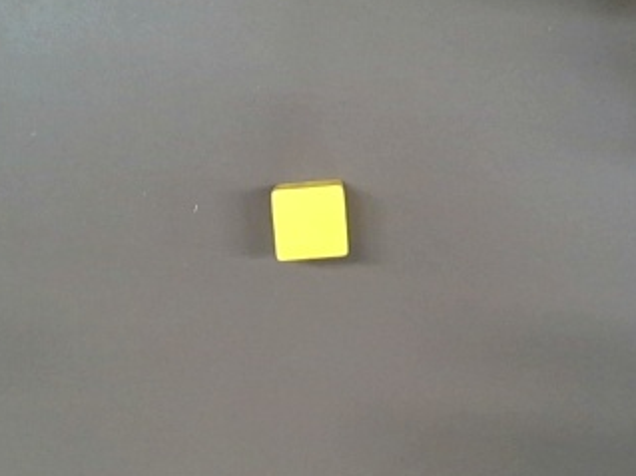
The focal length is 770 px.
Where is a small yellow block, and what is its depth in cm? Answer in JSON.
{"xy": [312, 220], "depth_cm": 54.9}
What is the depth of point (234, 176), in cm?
57.2
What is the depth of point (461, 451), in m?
0.61
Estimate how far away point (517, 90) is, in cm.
55.4
